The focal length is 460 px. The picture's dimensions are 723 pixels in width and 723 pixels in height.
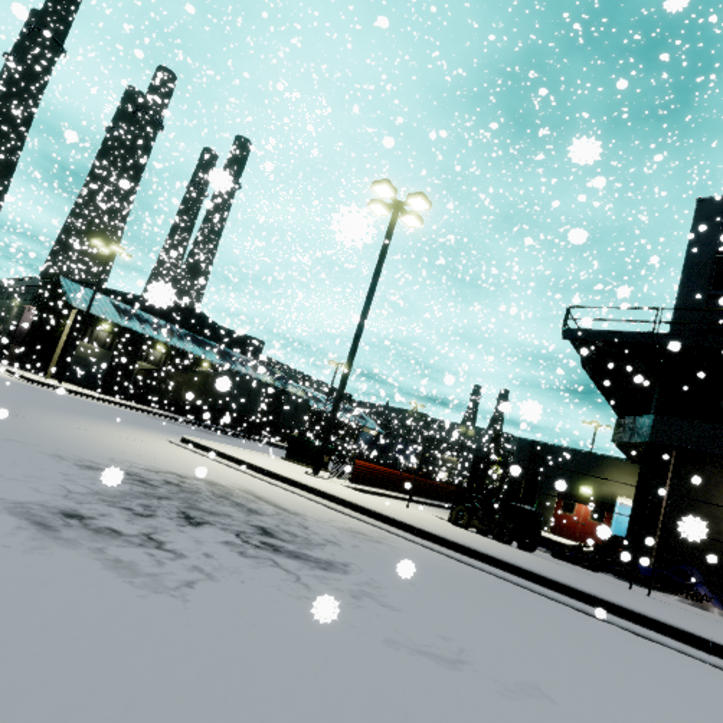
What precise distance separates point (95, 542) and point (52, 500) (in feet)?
4.32

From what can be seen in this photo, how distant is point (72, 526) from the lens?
4141mm

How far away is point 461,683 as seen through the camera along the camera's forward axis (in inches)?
118

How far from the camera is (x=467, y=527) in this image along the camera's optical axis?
41.4 feet

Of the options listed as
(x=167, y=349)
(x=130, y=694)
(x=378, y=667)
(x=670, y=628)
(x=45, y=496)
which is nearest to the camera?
(x=130, y=694)

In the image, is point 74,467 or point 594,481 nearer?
point 74,467

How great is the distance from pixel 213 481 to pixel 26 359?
120 feet

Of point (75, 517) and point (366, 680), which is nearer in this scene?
point (366, 680)

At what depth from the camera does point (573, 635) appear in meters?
5.07

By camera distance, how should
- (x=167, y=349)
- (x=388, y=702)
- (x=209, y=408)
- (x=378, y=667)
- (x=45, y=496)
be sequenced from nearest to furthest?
(x=388, y=702) → (x=378, y=667) → (x=45, y=496) → (x=209, y=408) → (x=167, y=349)

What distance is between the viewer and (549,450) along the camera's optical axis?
26.7 m

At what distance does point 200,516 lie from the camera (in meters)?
5.95

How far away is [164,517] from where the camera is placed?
17.6ft

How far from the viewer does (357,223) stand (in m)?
1.48

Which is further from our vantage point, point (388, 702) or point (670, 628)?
point (670, 628)

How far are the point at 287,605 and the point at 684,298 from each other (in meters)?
19.9

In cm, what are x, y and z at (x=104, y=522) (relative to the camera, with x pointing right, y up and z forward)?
(-249, -159, 451)

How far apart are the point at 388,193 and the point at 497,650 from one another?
48.5 feet

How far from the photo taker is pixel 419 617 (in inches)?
168

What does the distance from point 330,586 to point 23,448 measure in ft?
18.4

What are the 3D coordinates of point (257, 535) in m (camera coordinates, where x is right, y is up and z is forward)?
(-1.31, -2.22, 5.74)

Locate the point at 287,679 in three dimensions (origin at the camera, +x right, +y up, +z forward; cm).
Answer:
(-42, -183, 252)

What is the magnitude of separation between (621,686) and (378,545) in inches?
164
